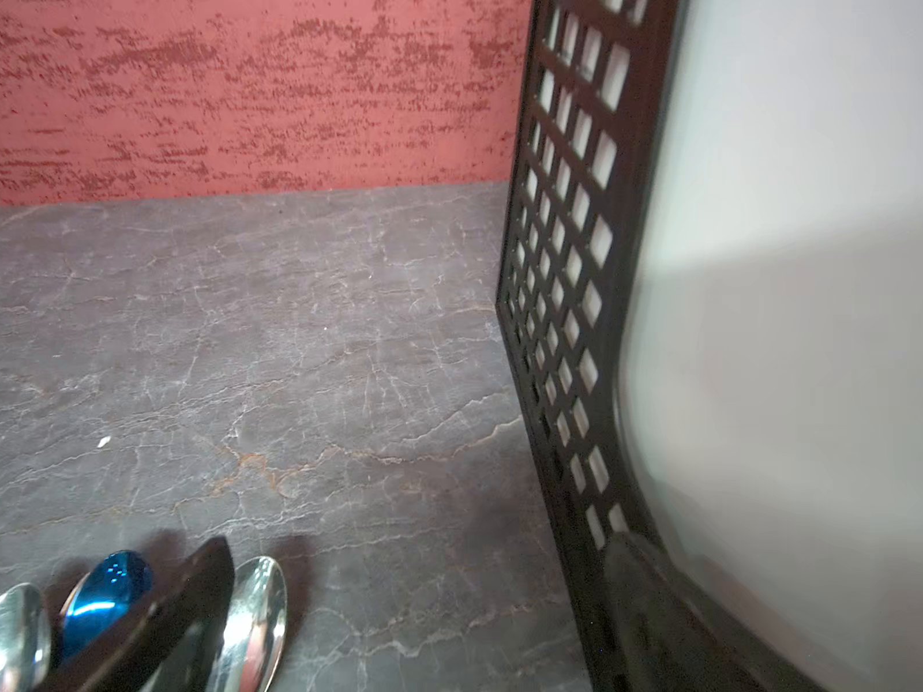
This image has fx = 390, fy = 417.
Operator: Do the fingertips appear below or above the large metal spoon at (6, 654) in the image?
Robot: above
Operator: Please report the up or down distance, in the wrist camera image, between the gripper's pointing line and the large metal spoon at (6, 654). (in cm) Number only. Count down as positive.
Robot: 8.9
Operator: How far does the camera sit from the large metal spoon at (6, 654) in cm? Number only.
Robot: 15.7
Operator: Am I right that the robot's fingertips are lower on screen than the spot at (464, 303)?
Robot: yes
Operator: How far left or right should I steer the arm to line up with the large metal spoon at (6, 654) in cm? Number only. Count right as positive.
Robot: -16.9
